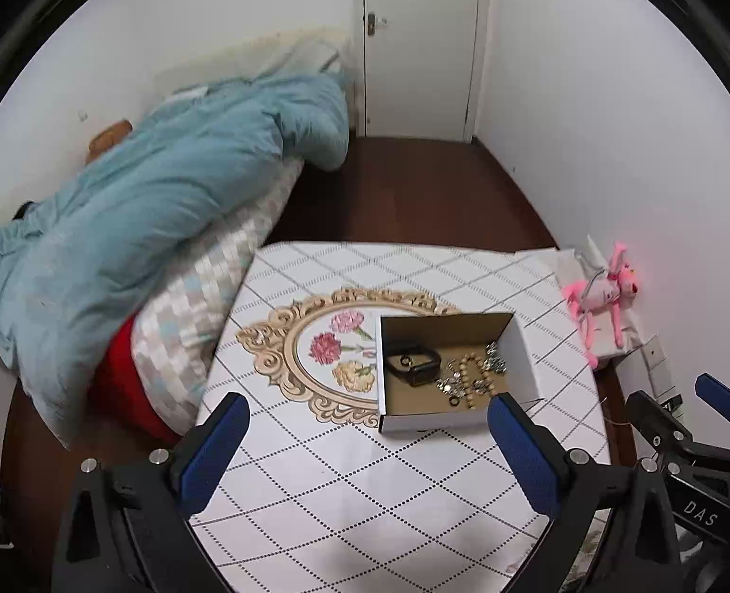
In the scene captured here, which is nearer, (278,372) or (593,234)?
(278,372)

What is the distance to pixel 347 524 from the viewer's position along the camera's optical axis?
0.240 m

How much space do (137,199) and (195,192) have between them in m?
0.109

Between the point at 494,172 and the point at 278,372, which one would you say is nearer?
the point at 278,372

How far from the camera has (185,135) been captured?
792 mm

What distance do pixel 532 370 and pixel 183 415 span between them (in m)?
0.478

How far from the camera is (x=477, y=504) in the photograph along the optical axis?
24.7cm

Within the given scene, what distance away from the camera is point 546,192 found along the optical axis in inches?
44.80

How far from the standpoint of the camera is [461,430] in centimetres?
30.7

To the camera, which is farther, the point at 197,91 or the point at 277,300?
the point at 197,91

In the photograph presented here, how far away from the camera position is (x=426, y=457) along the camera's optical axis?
0.288 m

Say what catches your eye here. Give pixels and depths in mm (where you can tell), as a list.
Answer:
- teal duvet [150,215]: 352 mm
- white diamond-pattern cloth [364,485]: 269 mm
- pink plush toy [602,300]: 672 mm
- beige bead bracelet [473,371]
- closed door [421,58]
- black watch [414,364]

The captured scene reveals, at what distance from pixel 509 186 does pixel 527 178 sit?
0.212 m

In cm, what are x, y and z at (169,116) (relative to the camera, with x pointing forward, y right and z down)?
(113.7, -110.6, -104.1)

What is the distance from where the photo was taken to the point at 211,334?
0.414 m

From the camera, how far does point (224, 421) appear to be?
86 mm

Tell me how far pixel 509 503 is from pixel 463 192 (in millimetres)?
1546

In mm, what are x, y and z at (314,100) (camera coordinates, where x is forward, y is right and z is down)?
(1048, -220, -853)
